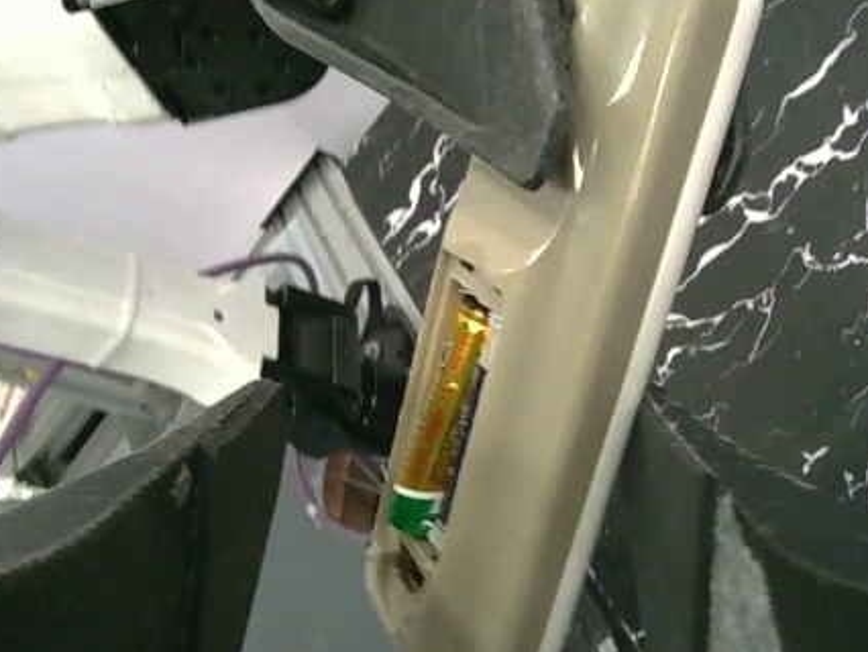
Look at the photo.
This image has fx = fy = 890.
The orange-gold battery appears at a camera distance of 0.15 meters.
